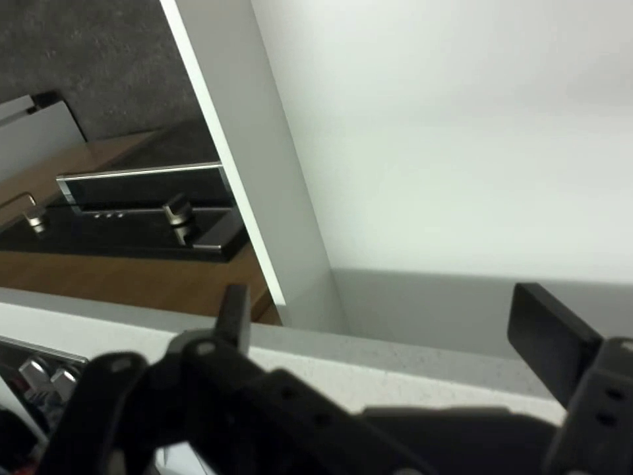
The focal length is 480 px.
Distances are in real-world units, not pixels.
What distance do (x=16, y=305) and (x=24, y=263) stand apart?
199mm

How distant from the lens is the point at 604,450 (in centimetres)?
7.9

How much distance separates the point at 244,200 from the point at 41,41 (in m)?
1.528

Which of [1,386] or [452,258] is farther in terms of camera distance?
[1,386]

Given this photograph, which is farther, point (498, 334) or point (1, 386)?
point (1, 386)

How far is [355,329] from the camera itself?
558 mm

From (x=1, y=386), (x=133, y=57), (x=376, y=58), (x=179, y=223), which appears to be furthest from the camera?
(x=133, y=57)

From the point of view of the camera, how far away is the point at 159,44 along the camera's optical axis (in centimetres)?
132.9

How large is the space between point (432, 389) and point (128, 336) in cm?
31.7

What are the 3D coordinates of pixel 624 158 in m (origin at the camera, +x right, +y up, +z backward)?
(0.213, 0.055, -0.352)

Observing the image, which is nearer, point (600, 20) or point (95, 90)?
point (600, 20)

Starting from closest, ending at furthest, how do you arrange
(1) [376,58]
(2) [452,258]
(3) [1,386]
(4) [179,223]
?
(1) [376,58] < (2) [452,258] < (4) [179,223] < (3) [1,386]

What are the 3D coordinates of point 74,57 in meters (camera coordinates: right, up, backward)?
(-0.774, 0.576, -1.501)

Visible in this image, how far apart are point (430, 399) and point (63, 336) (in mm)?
457

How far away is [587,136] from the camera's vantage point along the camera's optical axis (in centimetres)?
35.5

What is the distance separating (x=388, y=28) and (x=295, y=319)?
264mm

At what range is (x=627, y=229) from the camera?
14.84 inches

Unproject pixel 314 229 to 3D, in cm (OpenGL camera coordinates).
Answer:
(-0.2, 0.8, -49.6)

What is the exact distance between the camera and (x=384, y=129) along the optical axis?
41.8cm

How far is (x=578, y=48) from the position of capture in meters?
0.329

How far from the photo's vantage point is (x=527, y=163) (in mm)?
382

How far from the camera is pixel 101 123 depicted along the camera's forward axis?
1.599m

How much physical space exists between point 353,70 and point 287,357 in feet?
0.787
